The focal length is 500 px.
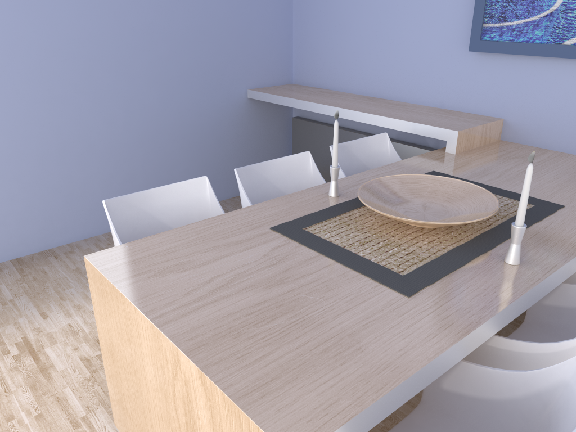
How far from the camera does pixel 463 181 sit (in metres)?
1.95

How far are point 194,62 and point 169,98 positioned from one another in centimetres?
31

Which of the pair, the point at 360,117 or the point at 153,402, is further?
the point at 360,117

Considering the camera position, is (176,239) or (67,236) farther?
(67,236)

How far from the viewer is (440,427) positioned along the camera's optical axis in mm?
1321

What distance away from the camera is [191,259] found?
60.5 inches

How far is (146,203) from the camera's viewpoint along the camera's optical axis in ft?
6.43

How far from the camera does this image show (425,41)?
3.07 meters

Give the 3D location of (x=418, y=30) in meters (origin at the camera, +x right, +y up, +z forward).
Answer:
(0.81, 1.15, 3.09)

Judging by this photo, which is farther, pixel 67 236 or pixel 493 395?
pixel 67 236

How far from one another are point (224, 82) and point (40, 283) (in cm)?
186

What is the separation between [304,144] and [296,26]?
3.00ft

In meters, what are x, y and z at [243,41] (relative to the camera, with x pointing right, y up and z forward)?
(-0.33, 1.29, 3.68)

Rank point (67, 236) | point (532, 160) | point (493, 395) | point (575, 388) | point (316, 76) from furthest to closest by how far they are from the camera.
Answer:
point (316, 76), point (67, 236), point (532, 160), point (493, 395), point (575, 388)

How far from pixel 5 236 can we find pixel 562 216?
2.96 metres

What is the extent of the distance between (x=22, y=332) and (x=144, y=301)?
1427mm

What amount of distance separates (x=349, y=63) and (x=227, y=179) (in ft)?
4.18

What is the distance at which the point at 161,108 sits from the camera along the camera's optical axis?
342 centimetres

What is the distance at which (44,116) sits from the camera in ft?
9.68

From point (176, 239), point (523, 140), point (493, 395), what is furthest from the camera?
point (523, 140)

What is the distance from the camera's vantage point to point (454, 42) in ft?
9.61

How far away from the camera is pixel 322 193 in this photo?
206cm

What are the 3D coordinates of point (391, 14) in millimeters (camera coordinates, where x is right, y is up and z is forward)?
(668, 1297, 3209)
